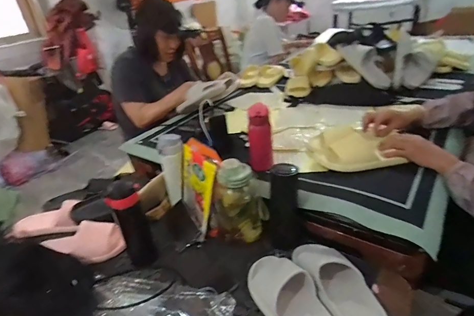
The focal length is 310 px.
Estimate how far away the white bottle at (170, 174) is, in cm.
89.0
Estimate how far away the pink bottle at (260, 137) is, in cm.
84.6
